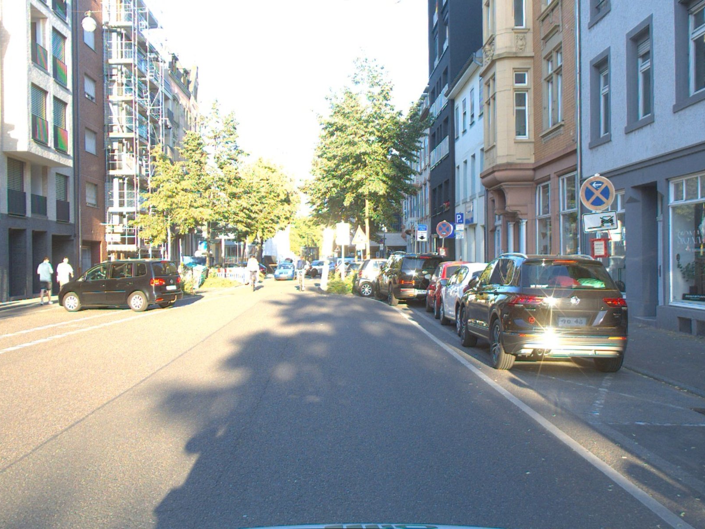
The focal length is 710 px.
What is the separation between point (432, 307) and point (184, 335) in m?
8.36

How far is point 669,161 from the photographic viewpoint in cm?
1487

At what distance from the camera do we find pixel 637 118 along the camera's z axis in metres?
16.7

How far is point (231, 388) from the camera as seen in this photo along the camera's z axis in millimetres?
8739

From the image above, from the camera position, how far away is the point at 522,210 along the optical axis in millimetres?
24940

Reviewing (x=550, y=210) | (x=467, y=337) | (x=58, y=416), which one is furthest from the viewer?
(x=550, y=210)

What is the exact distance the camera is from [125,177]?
40.9m

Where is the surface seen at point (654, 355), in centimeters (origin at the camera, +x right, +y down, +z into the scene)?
(508, 145, 1204)

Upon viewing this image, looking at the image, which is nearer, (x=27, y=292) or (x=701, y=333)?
(x=701, y=333)

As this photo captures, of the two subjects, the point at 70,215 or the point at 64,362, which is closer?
the point at 64,362

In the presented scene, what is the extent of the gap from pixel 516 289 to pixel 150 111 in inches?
1491

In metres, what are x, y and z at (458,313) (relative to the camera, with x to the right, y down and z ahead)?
(2.27, 0.99, 15.28)

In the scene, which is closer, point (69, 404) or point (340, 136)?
point (69, 404)

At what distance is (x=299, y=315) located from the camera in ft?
65.8

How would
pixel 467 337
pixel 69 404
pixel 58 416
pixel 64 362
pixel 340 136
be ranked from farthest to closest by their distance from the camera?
pixel 340 136, pixel 467 337, pixel 64 362, pixel 69 404, pixel 58 416

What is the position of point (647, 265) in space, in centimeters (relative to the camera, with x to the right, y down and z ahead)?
(684, 2, 1658)

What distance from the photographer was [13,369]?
10909mm

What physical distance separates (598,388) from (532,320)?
1.19 meters

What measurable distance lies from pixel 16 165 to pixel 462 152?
855 inches

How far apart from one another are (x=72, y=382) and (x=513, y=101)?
62.5 ft

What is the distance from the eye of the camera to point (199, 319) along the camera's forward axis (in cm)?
1983

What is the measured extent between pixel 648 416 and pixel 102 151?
38.2m

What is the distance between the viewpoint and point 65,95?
32.2m
